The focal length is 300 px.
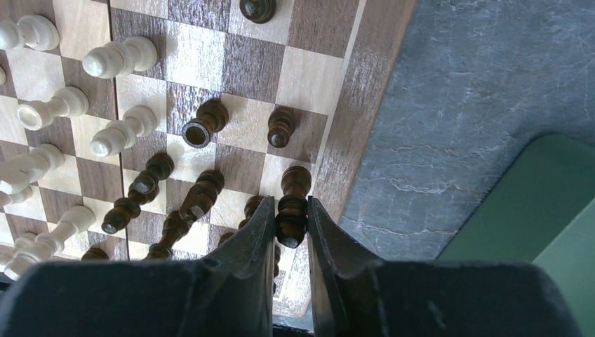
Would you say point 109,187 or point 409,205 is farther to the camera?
point 409,205

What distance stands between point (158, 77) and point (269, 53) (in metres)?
0.062

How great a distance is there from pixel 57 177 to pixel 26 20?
0.097 m

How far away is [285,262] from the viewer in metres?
0.220

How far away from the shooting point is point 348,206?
0.733 ft

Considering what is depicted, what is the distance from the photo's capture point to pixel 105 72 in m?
0.122

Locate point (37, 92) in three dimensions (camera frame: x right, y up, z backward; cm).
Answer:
(-14.7, 4.4, -17.0)

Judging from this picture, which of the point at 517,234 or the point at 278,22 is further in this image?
the point at 517,234

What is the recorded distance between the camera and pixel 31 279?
3.3 centimetres

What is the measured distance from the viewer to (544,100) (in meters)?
0.179

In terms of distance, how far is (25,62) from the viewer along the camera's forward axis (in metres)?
0.163

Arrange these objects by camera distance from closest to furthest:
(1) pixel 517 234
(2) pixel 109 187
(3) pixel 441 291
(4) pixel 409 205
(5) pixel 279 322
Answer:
(3) pixel 441 291 < (1) pixel 517 234 < (2) pixel 109 187 < (4) pixel 409 205 < (5) pixel 279 322

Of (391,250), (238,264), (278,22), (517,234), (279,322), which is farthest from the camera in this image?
(279,322)

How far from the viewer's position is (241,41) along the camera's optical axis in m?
0.151

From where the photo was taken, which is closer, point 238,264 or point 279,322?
point 238,264

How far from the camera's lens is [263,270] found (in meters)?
0.072

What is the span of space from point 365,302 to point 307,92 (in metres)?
0.136

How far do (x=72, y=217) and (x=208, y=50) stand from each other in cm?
14.6

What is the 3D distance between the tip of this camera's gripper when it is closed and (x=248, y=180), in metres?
0.050

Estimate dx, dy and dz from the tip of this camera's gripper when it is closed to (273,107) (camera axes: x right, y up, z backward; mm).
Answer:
(-11, 51, -17)

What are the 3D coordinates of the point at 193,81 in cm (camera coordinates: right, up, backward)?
(-5.5, 4.7, -16.2)

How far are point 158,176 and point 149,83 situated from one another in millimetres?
52

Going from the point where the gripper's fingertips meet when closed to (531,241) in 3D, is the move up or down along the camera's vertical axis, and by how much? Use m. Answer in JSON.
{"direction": "down", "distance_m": 0.022}

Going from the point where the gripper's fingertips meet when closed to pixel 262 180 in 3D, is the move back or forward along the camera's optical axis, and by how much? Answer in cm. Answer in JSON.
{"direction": "forward", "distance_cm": 3.9}

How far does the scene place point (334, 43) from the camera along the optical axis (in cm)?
14.9

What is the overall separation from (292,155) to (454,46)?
110 mm

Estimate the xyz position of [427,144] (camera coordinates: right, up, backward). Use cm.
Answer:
(8.6, 1.6, -19.7)
